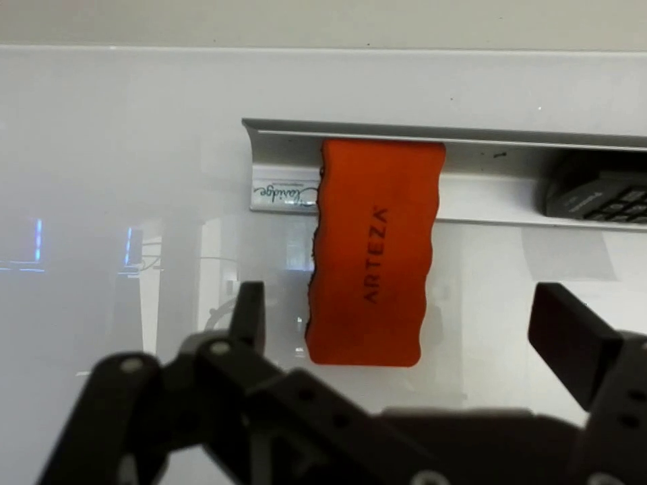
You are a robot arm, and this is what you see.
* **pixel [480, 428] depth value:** 0.093 metres
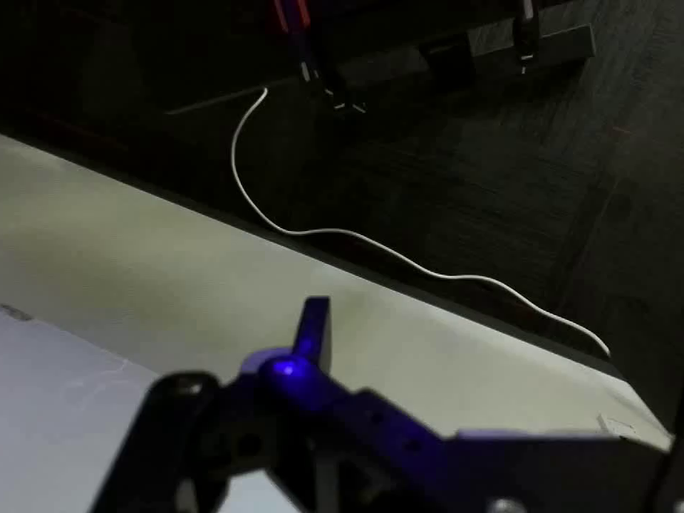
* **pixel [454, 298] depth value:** 1.292 metres
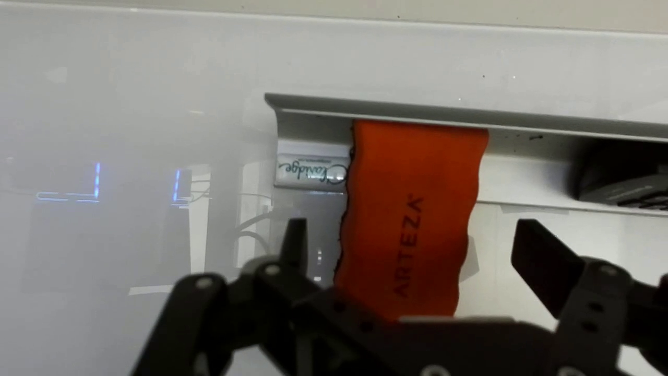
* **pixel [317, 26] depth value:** 0.223 metres
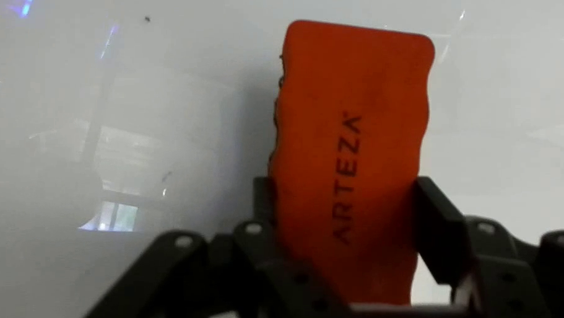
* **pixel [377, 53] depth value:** 0.158 metres
